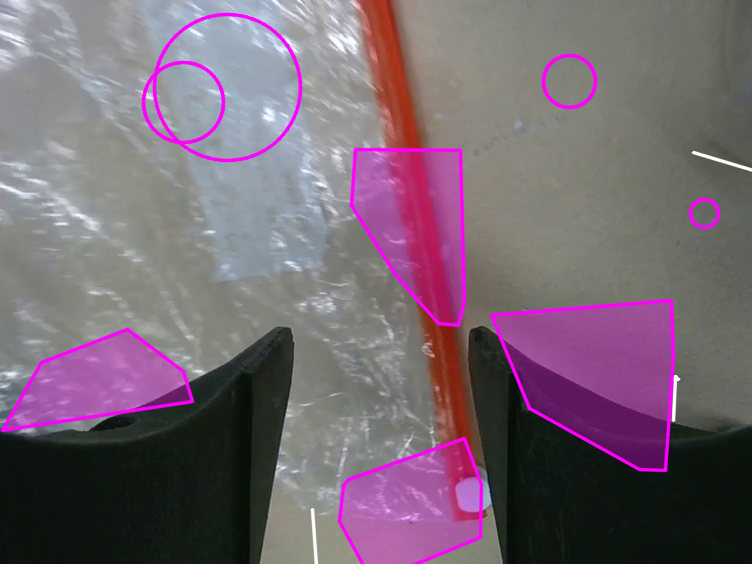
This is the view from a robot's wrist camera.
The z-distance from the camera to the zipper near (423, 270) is 16.4 cm.
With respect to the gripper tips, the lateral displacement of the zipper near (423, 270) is 1.5 cm to the right.
